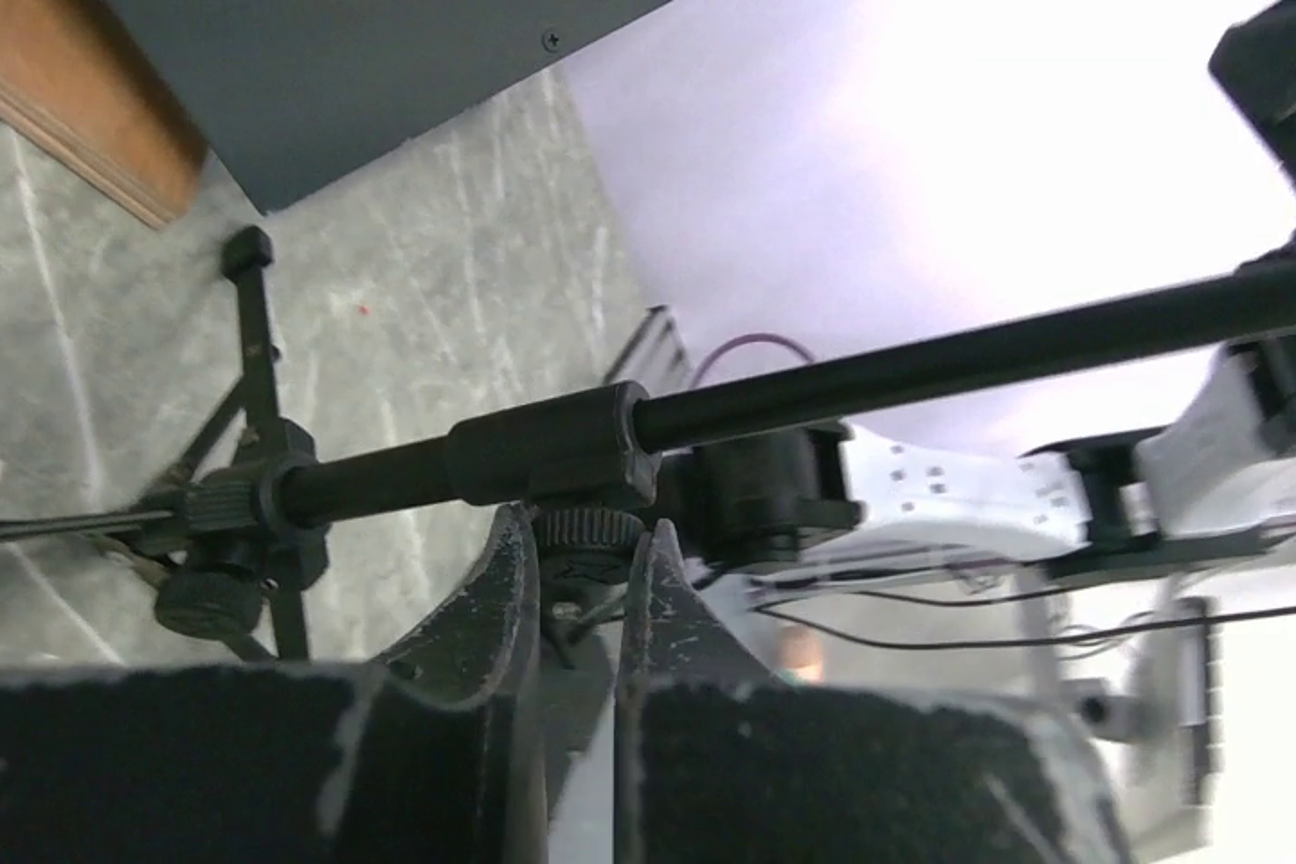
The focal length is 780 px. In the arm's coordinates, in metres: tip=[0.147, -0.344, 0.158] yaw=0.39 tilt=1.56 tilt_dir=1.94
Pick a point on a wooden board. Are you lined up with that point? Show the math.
Wooden board: pixel (38, 54)
Going straight down, the gripper lands at: (262, 603)
Error right in the picture ≈ -0.089 m
Error up in the picture ≈ 0.123 m
Picture right, in the arm's axes = (cos(yaw), sin(yaw)) = (cos(0.39), sin(0.39)) = (0.925, 0.380)
Picture up, in the arm's axes = (-sin(yaw), cos(yaw)) = (-0.380, 0.925)
Move = error right × picture right + error up × picture up = -0.089 × (0.925, 0.380) + 0.123 × (-0.380, 0.925) = (-0.129, 0.080) m
Goal = tip + move = (0.147, -0.344) + (-0.129, 0.080) = (0.018, -0.264) m
Distance to move = √((-0.129)² + 0.080²) = 0.152 m
Lined up (within 0.02 m)? 0.152 ≥ 0.02, so no
